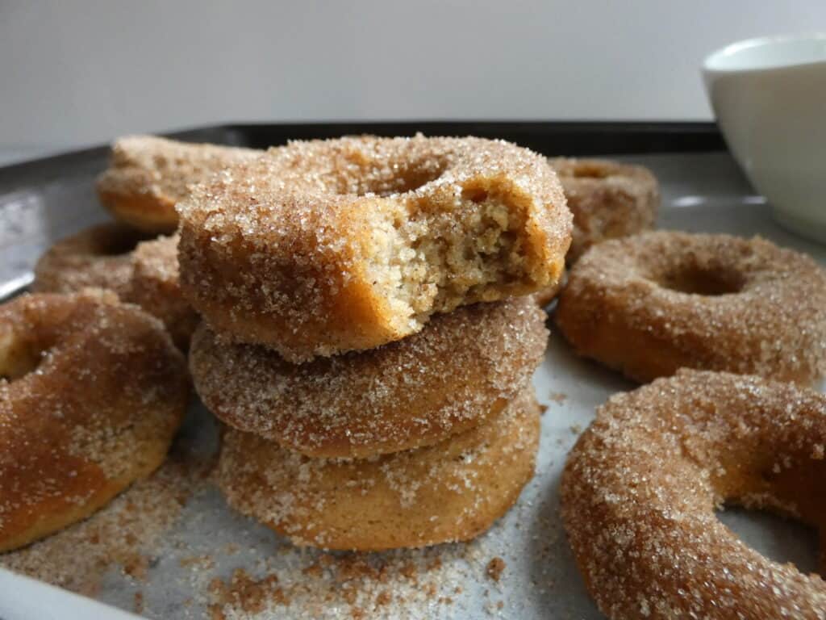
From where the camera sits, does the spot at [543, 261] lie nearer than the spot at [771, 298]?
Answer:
Yes
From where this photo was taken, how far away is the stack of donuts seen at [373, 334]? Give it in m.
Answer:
Approximately 0.193 m
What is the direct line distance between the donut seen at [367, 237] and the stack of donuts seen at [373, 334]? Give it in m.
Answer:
Approximately 0.019 m
